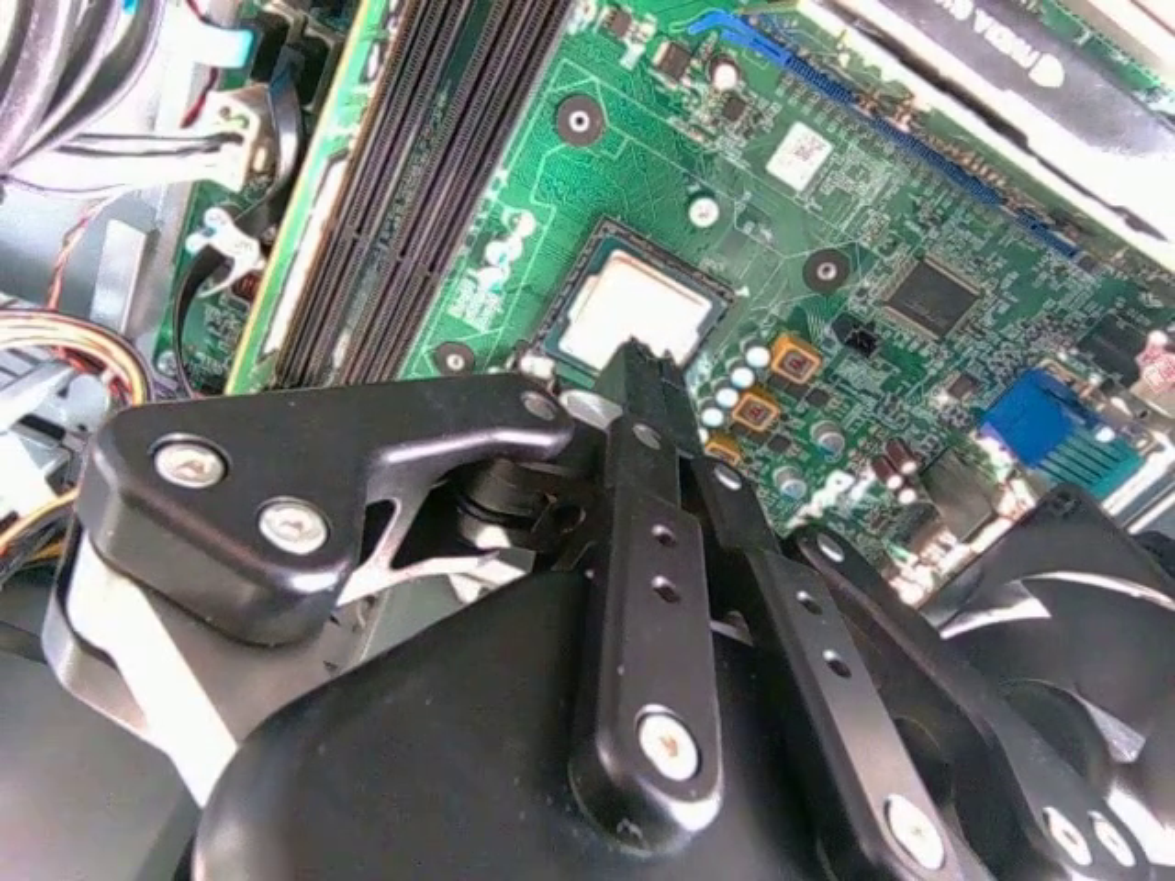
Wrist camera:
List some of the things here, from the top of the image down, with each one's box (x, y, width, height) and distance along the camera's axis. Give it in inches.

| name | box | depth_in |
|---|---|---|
| black cable bundle | [0, 0, 165, 178] | 4.8 |
| green motherboard | [228, 0, 947, 560] | 7.8 |
| multicolored wire bundle | [0, 308, 152, 252] | 7.2 |

